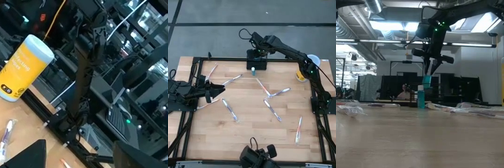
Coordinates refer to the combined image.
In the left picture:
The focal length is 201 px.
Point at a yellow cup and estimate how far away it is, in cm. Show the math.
Pixel: (23, 67)
Edge pixels: (10, 58), (34, 80)
Span in the image = √((34 − 10)² + (80 − 58)²) = 33 px
True span ≈ 10.1 cm
Depth = focal length × true span ÷ span in the image = 201 × 10.1 ÷ 33 = 61.5 cm
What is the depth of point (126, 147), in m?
0.09
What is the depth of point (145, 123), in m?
3.58
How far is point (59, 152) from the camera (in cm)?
69.8
